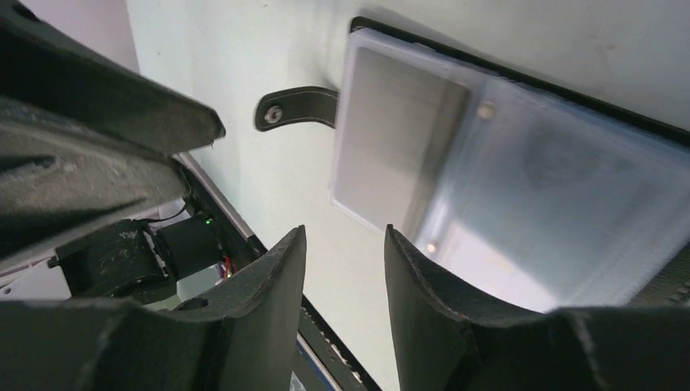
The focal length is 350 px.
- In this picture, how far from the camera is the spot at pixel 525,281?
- 5.2 in.
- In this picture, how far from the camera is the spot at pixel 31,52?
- 4.9 in.
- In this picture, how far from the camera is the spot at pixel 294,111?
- 7.4 in.
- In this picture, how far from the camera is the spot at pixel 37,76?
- 5.1 in.
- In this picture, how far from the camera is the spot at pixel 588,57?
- 4.1 in.
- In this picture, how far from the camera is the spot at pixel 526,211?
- 4.9 in.
